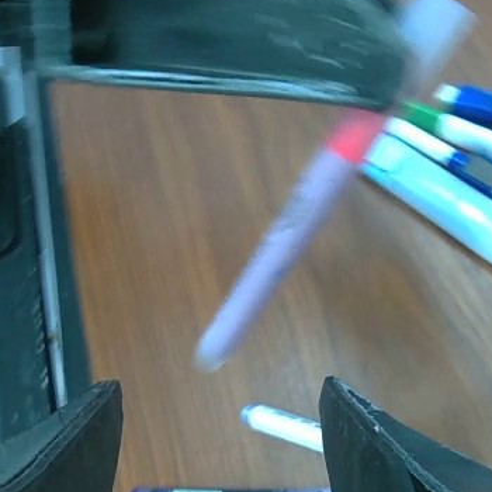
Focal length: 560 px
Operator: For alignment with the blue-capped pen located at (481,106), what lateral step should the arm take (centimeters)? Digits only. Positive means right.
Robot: +12.7
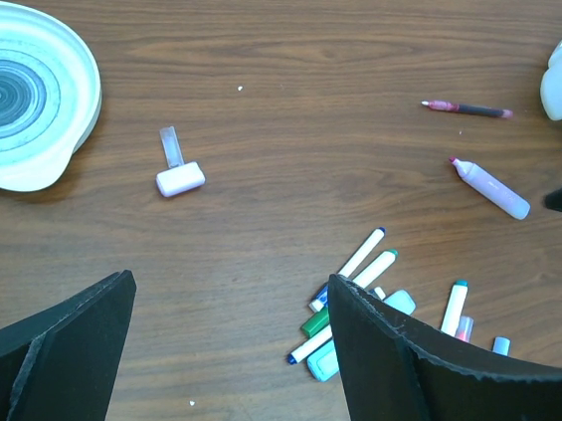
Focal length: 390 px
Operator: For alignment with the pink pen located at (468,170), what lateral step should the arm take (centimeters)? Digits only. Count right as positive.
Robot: +25.1
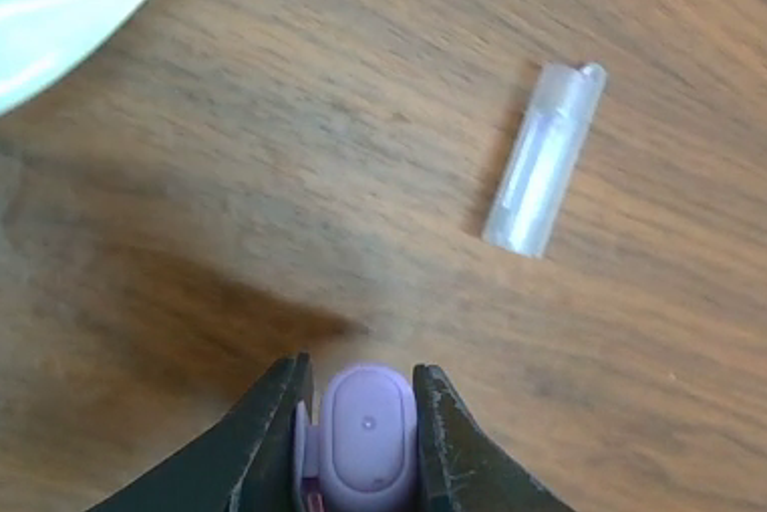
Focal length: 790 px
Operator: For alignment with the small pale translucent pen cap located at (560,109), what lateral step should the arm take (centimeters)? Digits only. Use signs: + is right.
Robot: +4.1
